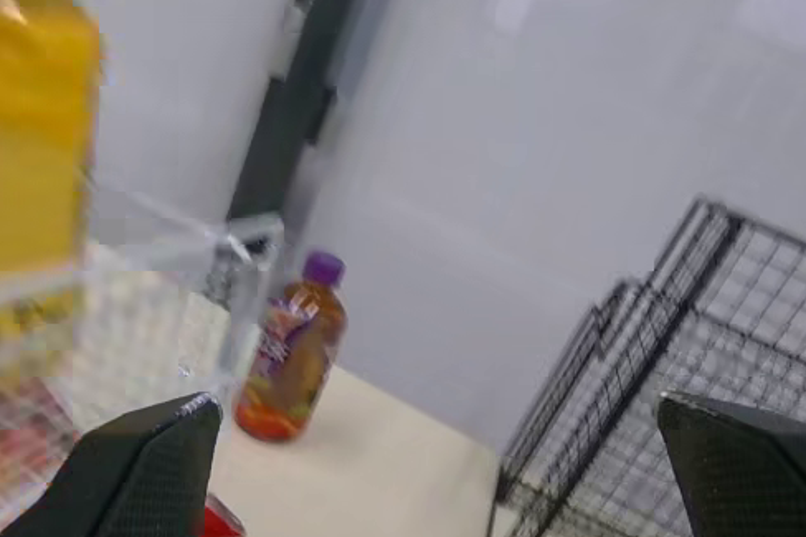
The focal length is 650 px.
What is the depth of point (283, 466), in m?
0.482
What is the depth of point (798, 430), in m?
0.077
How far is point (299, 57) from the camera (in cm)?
72.0
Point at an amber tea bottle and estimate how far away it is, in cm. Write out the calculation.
Pixel: (303, 329)
Opposite edges: (266, 440), (328, 254)
Apparent size = sqrt((328 - 266)**2 + (440 - 254)**2) = 196 px
Actual size ~ 15.1 cm
Depth = focal length * actual size / apparent size = 650 * 15.1 / 196 = 50.1 cm
